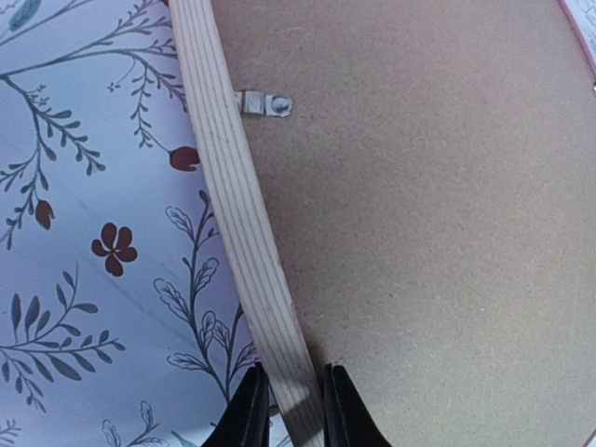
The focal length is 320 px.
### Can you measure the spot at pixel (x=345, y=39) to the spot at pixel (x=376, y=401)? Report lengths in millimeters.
Close to 145 mm.

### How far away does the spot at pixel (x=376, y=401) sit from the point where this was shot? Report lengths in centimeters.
The depth is 10.8 cm.

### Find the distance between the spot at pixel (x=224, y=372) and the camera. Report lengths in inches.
Its depth is about 4.0 in.

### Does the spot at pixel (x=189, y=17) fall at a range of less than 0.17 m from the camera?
Yes

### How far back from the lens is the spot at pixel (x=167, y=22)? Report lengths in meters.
About 0.103 m.

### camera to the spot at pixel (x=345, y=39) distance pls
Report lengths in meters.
It's about 0.113 m away.

